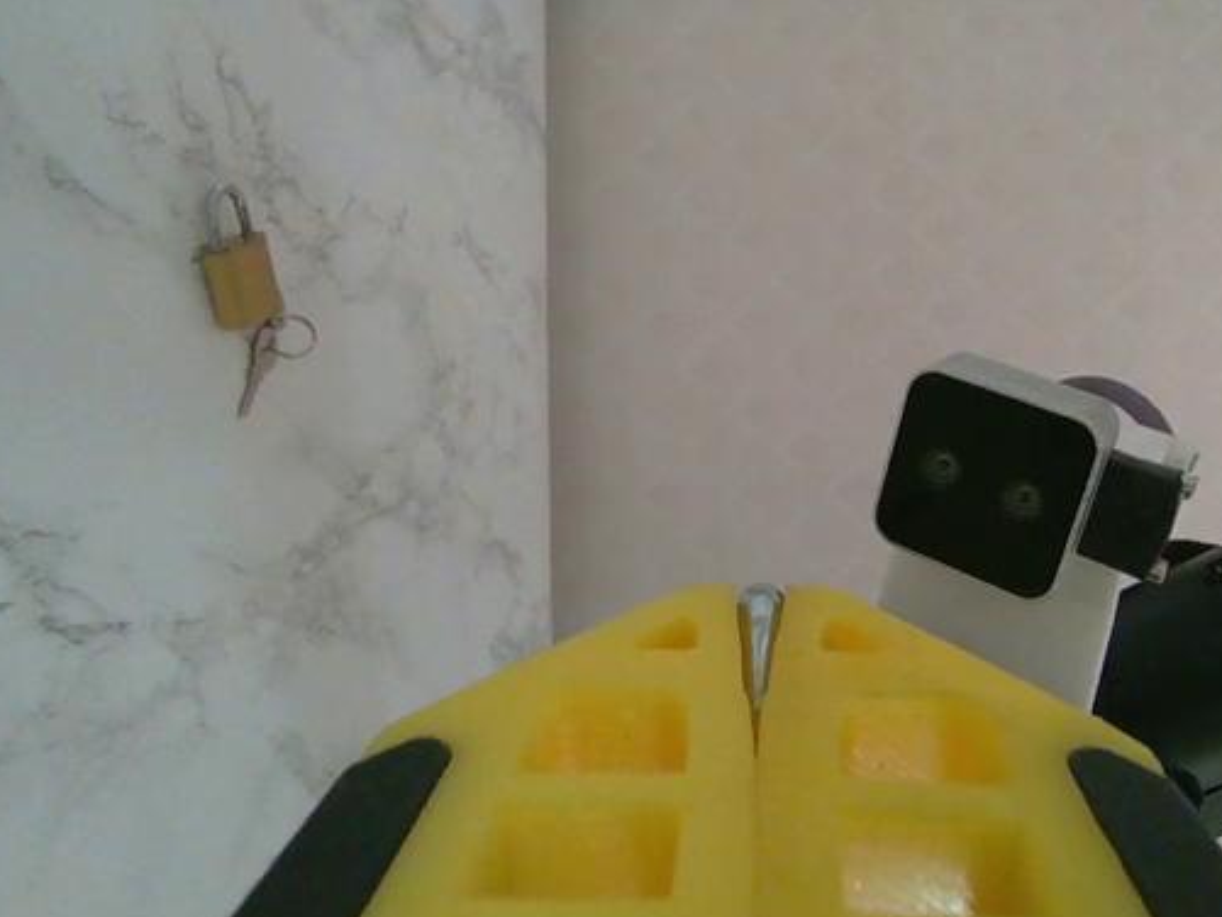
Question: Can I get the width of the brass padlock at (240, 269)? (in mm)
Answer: It measures about 20 mm.

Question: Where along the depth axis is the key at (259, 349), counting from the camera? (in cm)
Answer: Roughly 30.7 cm from the viewpoint.

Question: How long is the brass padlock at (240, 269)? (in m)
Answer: Around 0.044 m, longest side.

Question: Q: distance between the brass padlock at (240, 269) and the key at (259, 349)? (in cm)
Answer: They're about 3.4 cm apart.

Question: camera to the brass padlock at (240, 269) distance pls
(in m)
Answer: Looks like 0.284 m.

